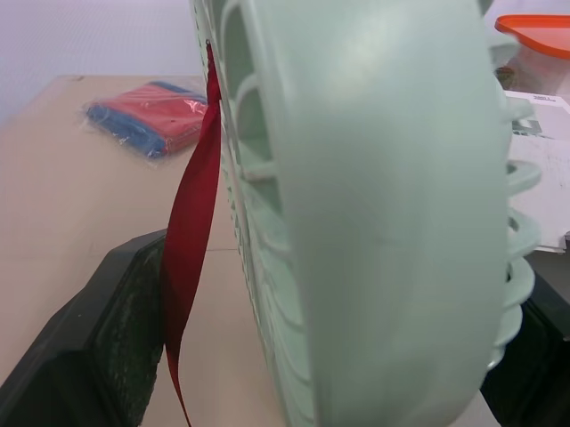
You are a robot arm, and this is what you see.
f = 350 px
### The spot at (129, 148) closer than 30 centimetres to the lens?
no

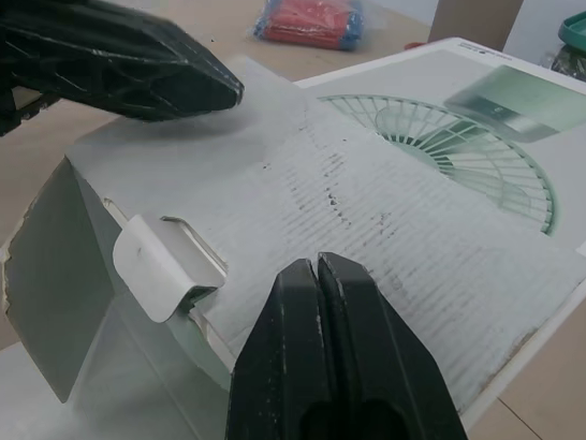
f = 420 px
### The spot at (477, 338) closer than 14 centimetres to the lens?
yes

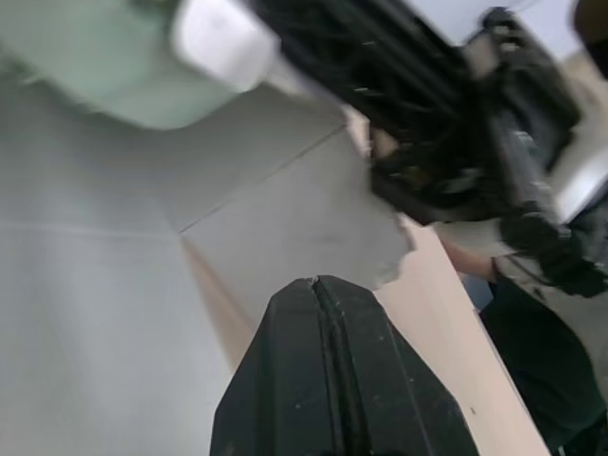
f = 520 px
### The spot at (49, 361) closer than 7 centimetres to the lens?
no

